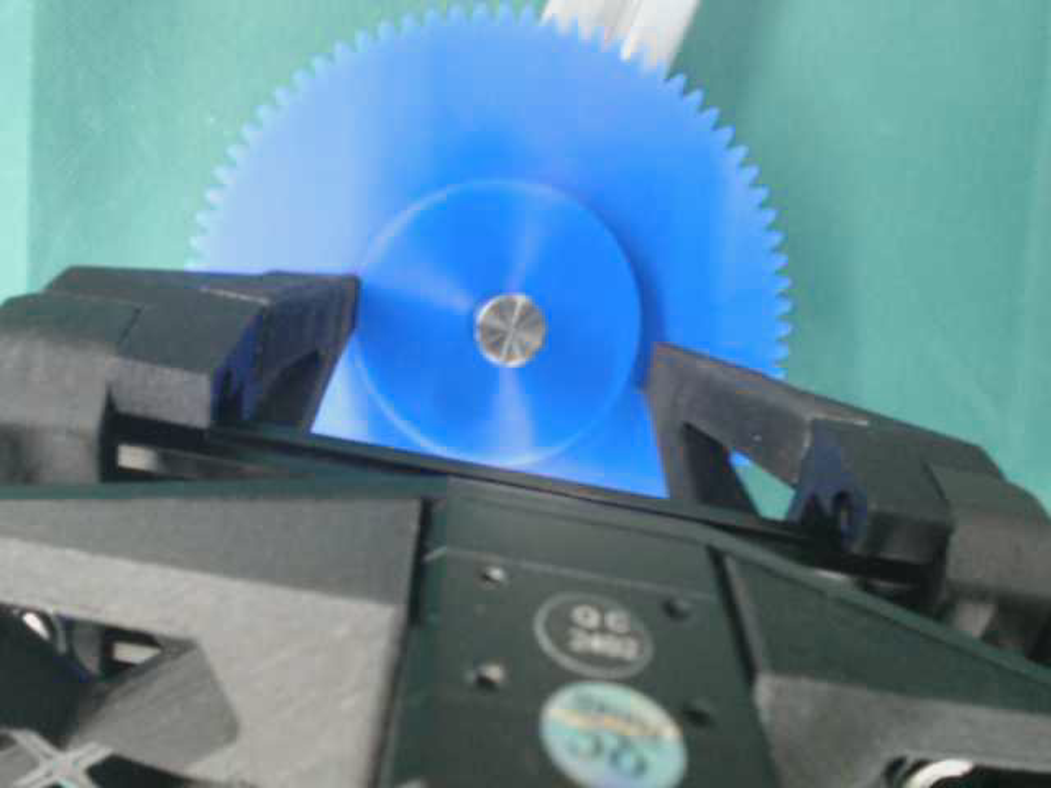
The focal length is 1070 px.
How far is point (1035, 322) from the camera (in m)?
0.250
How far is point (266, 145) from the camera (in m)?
0.172
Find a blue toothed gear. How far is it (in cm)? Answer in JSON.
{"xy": [495, 148], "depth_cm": 17.3}
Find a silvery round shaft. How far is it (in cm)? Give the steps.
Location: (508, 327)
Edge pixels: (510, 294), (510, 366)
Apparent size = 366 − 294 = 72 px
Physical size ≈ 1.2 cm
Distance = focal length × physical size ÷ apparent size = 1070 × 1.2 ÷ 72 = 17.8 cm
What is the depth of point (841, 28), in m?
0.235
